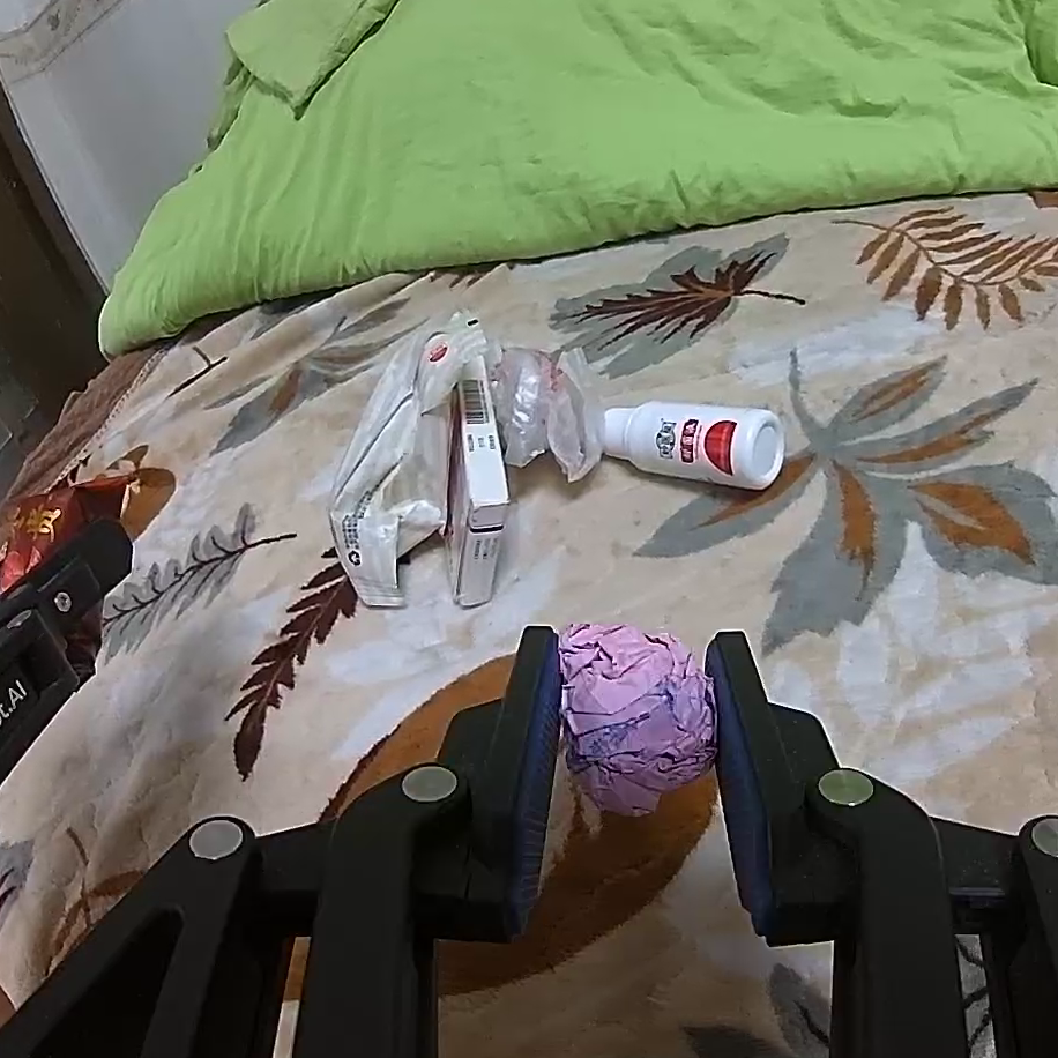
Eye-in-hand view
Determine whether the white bottle is narrower than 42 mm.
Answer:
yes
which is deeper the green quilt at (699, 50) or the box
Answer:
the green quilt
Where along the depth axis is the white bottle, counting from the camera?
Answer:
268 mm
If you measured the white bottle with a tape, what would you get along its longest side?
Answer:
76 mm
Work out how far the leaf-patterned blanket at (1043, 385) is from the camera's viewpoint.
Answer:
265 mm
